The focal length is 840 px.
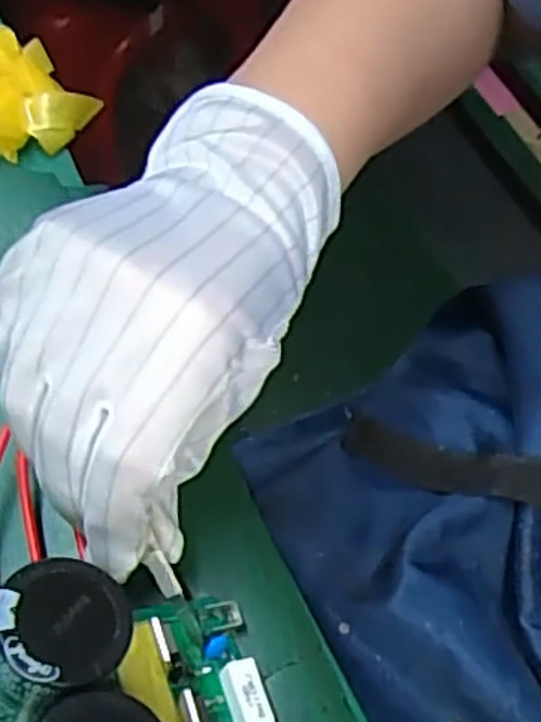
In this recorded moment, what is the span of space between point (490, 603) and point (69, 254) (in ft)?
0.863

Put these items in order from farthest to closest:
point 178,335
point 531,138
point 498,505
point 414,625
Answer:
point 531,138 → point 498,505 → point 414,625 → point 178,335

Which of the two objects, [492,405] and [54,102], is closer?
[54,102]

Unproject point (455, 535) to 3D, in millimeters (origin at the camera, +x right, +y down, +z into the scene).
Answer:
(86, 81, 382)

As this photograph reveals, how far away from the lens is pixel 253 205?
265mm

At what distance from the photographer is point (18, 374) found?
239mm

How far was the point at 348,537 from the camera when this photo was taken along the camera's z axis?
0.372m

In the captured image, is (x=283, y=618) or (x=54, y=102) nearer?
(x=283, y=618)

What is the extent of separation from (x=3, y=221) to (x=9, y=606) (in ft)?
0.658

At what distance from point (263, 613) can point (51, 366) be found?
11.6 centimetres

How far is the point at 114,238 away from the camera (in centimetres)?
24.5

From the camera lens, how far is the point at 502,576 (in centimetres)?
39.2

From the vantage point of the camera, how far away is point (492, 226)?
3.866ft

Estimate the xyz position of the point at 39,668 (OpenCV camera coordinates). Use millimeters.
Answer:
(-55, 73, 194)

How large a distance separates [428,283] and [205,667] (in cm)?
101.1

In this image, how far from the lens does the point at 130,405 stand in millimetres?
225

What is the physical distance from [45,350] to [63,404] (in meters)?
0.016

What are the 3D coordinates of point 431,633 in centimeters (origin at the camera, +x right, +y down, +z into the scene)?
(6.9, 11.6, 34.7)

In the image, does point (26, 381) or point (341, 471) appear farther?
point (341, 471)

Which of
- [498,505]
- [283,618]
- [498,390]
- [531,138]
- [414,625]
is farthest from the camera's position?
[531,138]

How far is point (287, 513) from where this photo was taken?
371 mm

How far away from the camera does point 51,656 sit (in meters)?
0.197

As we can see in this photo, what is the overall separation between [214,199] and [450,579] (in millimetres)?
203
